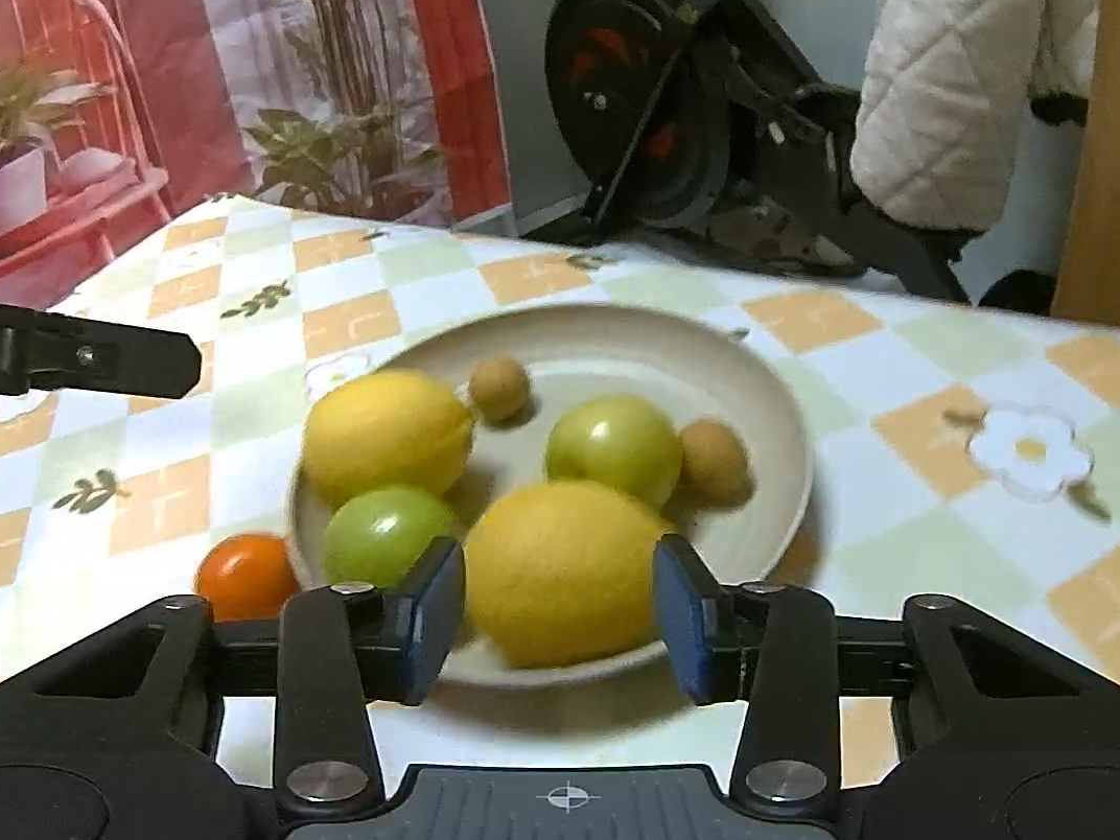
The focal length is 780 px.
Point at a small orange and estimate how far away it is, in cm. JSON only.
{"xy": [249, 580], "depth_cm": 24.8}
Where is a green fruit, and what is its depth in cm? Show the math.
Pixel: (621, 443)
Edge pixels: (554, 426), (681, 462)
Size in the image = √((681 − 554)² + (462 − 426)²) = 132 px
True size ≈ 4.5 cm
Depth = focal length × true size ÷ size in the image = 780 × 4.5 ÷ 132 = 26.6 cm
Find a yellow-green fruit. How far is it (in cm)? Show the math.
Pixel: (382, 429)
Edge pixels: (303, 445), (472, 425)
Size in the image = √((472 − 303)² + (445 − 425)²) = 170 px
True size ≈ 6.3 cm
Depth = focal length × true size ÷ size in the image = 780 × 6.3 ÷ 170 = 28.9 cm
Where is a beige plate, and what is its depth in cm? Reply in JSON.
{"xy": [580, 353], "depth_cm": 35.6}
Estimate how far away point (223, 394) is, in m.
0.392
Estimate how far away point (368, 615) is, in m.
0.103
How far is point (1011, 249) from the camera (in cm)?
108.0
